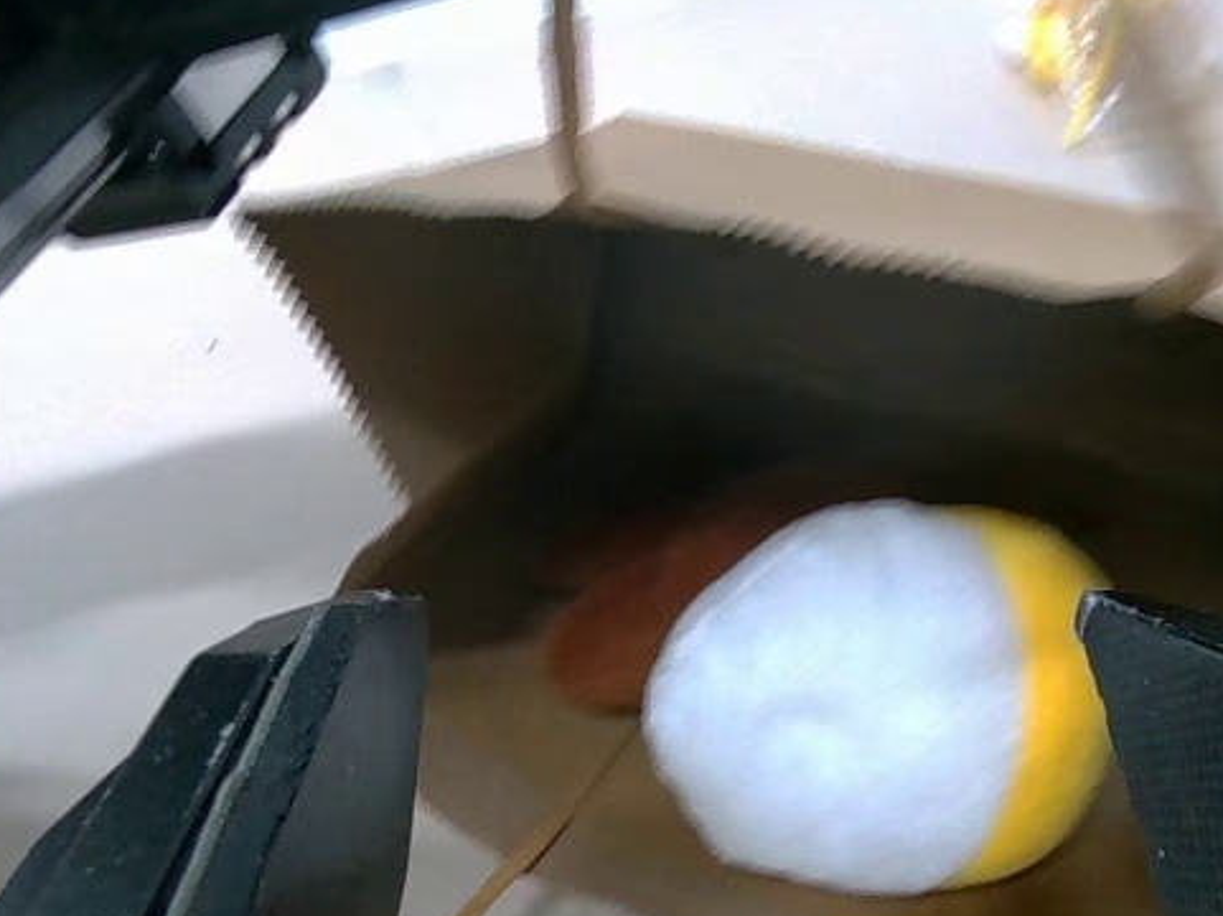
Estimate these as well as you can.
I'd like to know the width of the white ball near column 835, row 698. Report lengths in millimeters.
59 millimeters
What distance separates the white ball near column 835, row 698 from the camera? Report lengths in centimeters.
15.4 centimeters
